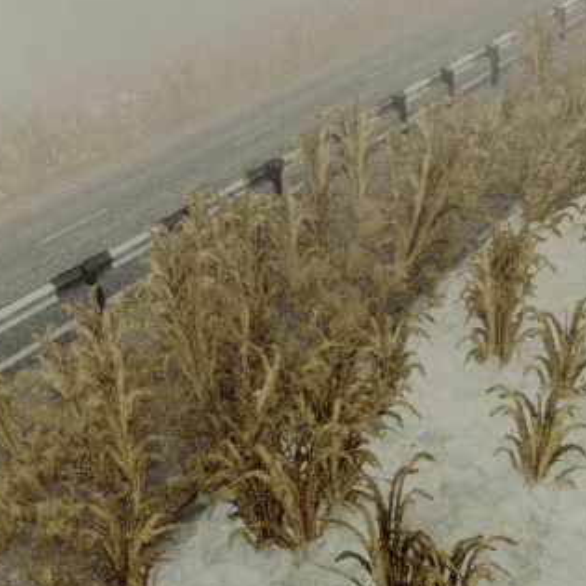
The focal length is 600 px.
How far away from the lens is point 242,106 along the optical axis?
20.3 meters

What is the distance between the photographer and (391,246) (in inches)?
355

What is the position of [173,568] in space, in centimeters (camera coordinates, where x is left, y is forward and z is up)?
(103, 486, -237)

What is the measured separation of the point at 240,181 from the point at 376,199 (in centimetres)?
222

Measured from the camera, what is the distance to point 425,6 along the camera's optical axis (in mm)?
33542

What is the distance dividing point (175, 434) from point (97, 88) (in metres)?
32.7

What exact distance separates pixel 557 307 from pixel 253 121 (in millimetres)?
11217

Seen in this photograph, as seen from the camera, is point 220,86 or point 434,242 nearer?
point 434,242

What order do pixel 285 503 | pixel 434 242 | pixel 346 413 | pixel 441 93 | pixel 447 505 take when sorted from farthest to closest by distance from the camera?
pixel 441 93, pixel 434 242, pixel 447 505, pixel 346 413, pixel 285 503

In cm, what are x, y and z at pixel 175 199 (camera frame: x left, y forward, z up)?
(246, 1216, 189)

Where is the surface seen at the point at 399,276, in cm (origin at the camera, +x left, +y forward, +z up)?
(-121, 763, 18)

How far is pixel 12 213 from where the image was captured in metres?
14.6

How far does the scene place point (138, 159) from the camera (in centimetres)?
1664

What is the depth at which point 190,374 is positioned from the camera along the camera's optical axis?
6.07 metres

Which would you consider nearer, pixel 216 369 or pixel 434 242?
pixel 216 369

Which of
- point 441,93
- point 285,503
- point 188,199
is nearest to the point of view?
point 285,503

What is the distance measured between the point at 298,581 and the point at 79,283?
508cm

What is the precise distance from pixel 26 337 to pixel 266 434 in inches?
176

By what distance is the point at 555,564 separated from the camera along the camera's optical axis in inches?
191

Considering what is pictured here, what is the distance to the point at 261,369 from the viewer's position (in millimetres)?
5646

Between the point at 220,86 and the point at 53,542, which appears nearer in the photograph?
the point at 53,542
